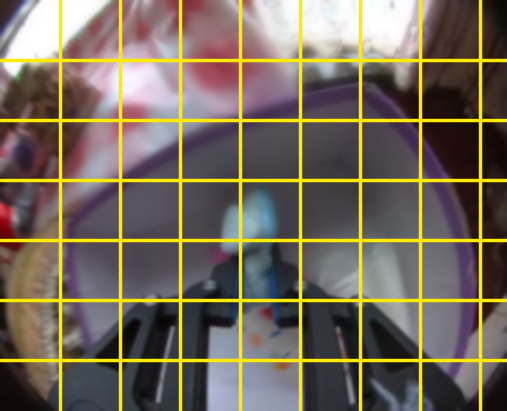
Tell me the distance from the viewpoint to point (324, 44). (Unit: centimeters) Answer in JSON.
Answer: {"estimate_cm": 60.3}
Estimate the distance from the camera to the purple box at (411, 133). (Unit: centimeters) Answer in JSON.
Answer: {"estimate_cm": 8.3}
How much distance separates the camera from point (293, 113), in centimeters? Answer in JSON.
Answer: {"estimate_cm": 10.6}
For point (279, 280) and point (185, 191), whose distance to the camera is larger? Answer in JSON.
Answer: {"estimate": "point (185, 191)"}
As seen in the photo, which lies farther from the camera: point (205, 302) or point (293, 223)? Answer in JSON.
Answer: {"estimate": "point (293, 223)"}
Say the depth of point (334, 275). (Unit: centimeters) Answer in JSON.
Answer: {"estimate_cm": 14.7}
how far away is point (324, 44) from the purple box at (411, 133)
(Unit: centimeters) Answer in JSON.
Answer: {"estimate_cm": 83.4}
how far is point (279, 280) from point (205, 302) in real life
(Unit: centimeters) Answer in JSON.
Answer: {"estimate_cm": 3.4}
